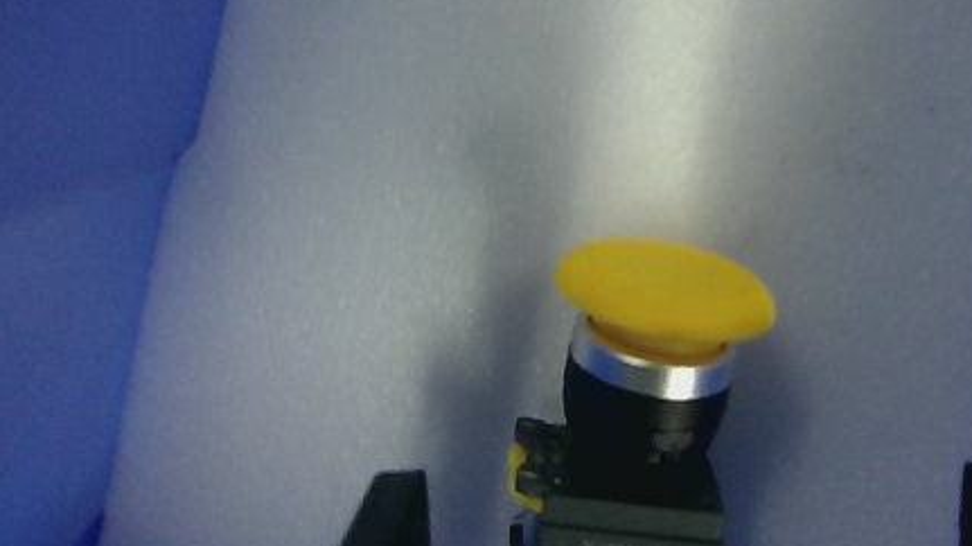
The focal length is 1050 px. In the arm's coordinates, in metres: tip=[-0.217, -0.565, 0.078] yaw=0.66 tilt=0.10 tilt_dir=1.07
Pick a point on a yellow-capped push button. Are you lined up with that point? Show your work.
Yellow-capped push button: pixel (655, 423)
Going straight down, the gripper lands at: (672, 456)
Offset right in the image ≈ -0.004 m
Offset up in the image ≈ 0.007 m
Image right, in the arm's axes = (cos(yaw), sin(yaw)) = (cos(0.66), sin(0.66)) = (0.790, 0.613)
Image up, in the arm's axes = (-sin(yaw), cos(yaw)) = (-0.613, 0.790)
Move = offset right × image right + offset up × image up = -0.004 × (0.790, 0.613) + 0.007 × (-0.613, 0.790) = (-0.007, 0.003) m
Target = tip + move = (-0.217, -0.565) + (-0.007, 0.003) = (-0.224, -0.562) m
Distance to move = √((-0.007)² + 0.003²) = 0.008 m
Lined up (within 0.02 m)? 0.008 < 0.02, so yes
